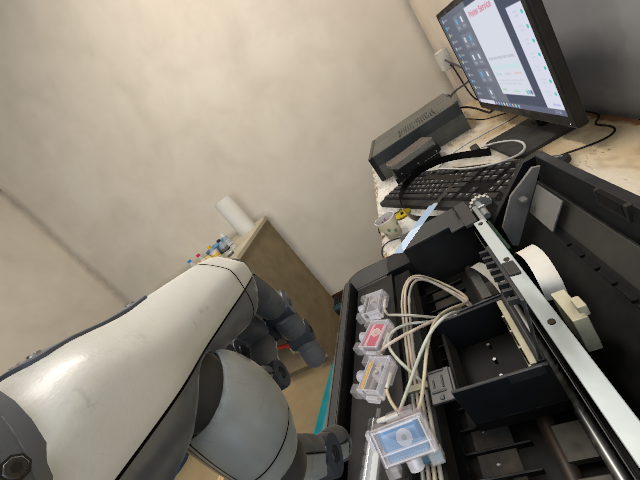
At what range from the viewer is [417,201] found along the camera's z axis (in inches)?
30.65

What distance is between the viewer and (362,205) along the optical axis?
1831 millimetres

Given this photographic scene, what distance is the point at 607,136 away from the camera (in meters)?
0.53

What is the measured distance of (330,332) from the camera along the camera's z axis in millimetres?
1858

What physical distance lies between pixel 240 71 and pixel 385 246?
1.34 m

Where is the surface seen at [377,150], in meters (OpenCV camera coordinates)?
(0.203, -0.315, 1.117)

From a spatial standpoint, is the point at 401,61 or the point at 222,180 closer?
the point at 401,61

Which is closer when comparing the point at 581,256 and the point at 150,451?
the point at 150,451

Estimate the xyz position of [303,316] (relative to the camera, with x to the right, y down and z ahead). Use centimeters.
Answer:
(-8.9, 41.0, 170.0)

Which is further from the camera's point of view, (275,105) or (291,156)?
(291,156)

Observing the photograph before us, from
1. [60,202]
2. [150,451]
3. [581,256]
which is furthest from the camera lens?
[60,202]

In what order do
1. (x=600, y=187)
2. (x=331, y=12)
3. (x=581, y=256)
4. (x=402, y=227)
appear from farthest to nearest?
(x=331, y=12) > (x=402, y=227) > (x=581, y=256) > (x=600, y=187)

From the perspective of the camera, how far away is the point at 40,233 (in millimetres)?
2123

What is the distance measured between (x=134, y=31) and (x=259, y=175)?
35.70 inches

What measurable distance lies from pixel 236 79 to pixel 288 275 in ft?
3.48

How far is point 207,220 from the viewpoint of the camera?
1.99 m

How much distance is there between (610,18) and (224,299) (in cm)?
68.0

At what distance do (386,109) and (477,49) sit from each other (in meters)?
0.92

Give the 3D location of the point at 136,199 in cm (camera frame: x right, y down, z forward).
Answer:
(-114.8, -25.3, 198.2)

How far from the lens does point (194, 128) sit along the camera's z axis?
1743 millimetres

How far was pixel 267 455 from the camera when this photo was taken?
9.5 cm

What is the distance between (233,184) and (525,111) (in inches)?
60.15

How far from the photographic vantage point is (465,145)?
915 millimetres
